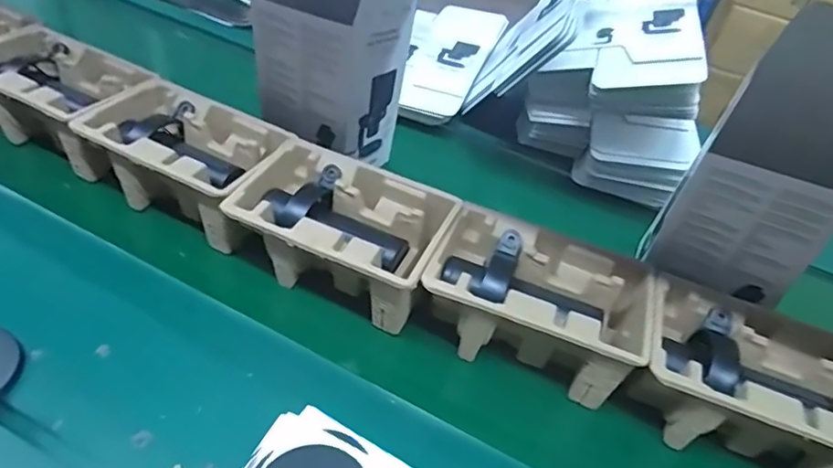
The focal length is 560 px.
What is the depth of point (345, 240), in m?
0.60
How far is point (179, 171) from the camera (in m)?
0.66
